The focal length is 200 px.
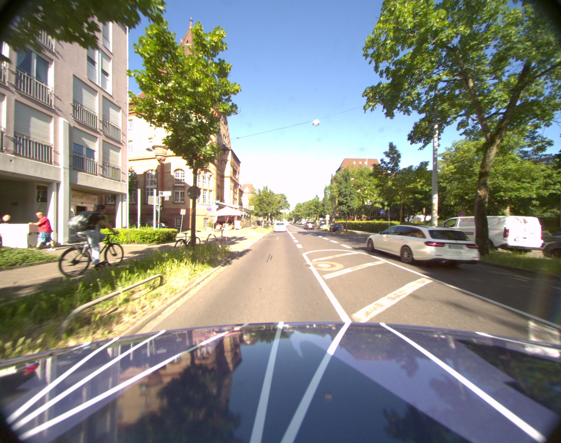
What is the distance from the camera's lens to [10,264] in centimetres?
525

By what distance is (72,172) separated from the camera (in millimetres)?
10783

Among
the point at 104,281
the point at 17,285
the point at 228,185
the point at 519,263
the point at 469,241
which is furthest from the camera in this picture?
the point at 228,185

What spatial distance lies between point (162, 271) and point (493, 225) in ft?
48.7

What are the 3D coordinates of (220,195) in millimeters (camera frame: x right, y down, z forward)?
(-12700, -5915, 40749)

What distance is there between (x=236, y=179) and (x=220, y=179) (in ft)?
18.6

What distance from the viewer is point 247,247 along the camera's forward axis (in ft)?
41.5

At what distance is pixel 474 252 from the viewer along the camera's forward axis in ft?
17.9

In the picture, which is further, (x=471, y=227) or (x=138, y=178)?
(x=138, y=178)

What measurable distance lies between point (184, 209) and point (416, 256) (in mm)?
28562

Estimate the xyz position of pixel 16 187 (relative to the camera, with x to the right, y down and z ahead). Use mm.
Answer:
(-13664, -1860, 10140)

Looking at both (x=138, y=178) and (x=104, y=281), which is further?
(x=138, y=178)

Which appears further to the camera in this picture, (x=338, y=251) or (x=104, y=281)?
(x=338, y=251)

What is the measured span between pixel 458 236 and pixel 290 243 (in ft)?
32.5

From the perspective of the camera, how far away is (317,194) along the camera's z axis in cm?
5032

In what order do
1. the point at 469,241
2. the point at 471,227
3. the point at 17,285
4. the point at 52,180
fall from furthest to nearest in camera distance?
the point at 471,227 > the point at 52,180 > the point at 469,241 > the point at 17,285

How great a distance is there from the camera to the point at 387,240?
8739 millimetres

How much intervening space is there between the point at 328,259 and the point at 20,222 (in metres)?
15.7

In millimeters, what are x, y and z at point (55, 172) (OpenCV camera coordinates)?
(-11368, -2564, 9906)

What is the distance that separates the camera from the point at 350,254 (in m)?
9.60

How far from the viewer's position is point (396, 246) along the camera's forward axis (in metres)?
7.94

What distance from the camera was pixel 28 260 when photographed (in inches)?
221

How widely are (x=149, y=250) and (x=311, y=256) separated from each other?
26.5 ft
